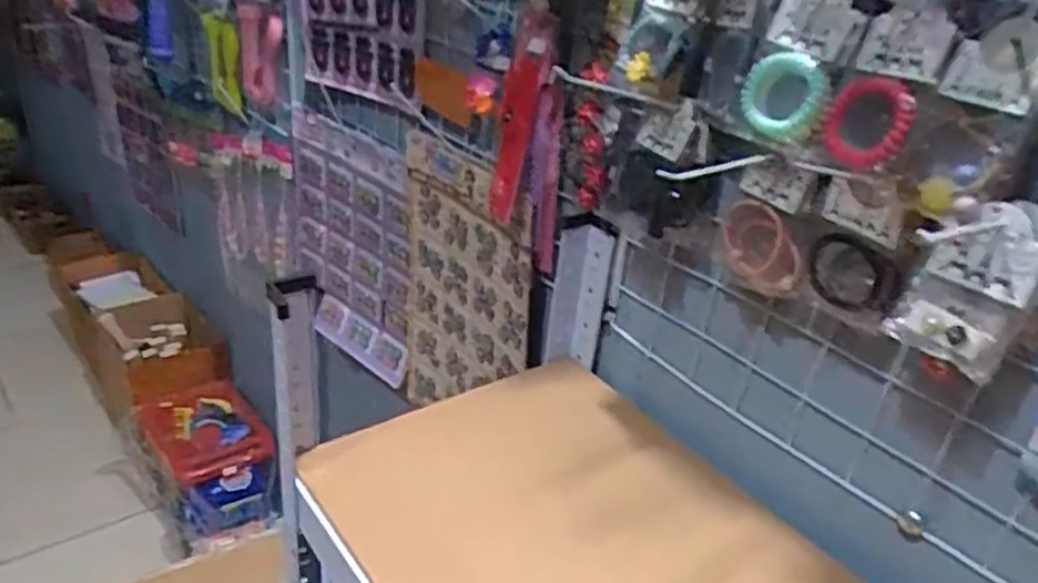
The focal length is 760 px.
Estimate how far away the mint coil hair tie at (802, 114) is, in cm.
47.7
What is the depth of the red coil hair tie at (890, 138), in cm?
44.0
